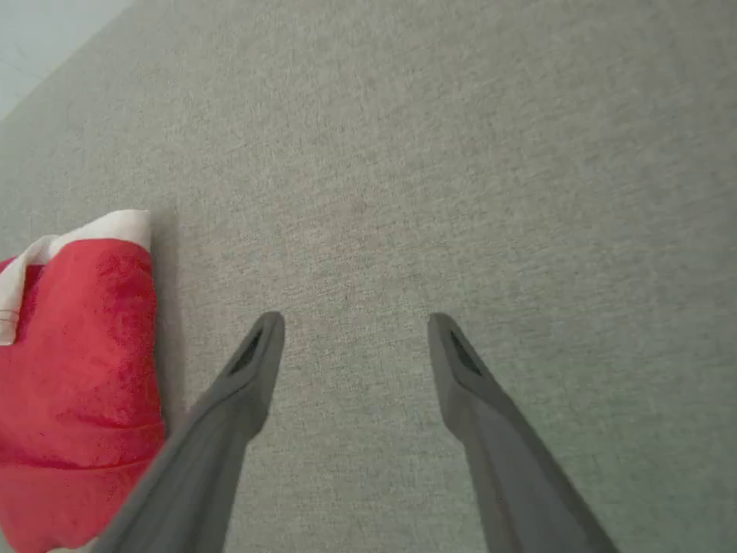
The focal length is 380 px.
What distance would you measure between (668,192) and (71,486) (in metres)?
0.26

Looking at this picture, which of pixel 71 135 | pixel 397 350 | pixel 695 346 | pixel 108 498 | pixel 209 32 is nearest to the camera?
pixel 695 346

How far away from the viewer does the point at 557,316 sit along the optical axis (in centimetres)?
12.0

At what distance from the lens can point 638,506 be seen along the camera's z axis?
10.5 cm

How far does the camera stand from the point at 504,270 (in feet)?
0.42

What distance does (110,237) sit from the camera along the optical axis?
0.18 meters

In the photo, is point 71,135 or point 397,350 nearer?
point 397,350

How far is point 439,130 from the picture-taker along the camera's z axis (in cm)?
14.7

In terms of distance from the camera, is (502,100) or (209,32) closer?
(502,100)

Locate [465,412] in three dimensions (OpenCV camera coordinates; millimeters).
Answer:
(20, 28, 79)

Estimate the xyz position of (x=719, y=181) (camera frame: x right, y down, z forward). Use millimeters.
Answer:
(102, -28, 109)

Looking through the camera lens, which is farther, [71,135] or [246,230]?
[71,135]

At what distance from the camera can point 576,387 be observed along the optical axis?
0.380 feet

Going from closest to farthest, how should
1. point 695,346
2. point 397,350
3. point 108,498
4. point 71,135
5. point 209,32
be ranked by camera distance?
point 695,346 → point 397,350 → point 108,498 → point 209,32 → point 71,135

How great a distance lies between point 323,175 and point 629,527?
158 mm

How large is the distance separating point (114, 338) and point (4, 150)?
1.217 ft

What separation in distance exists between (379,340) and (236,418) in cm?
7.6

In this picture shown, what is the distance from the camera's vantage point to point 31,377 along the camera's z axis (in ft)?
0.57

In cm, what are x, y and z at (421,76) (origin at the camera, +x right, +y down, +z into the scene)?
(2.2, -8.3, 15.6)

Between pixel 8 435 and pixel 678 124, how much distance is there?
0.30 m

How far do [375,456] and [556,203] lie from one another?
10.7 cm

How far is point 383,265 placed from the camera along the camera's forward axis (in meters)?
0.15

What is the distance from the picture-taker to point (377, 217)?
5.93 inches
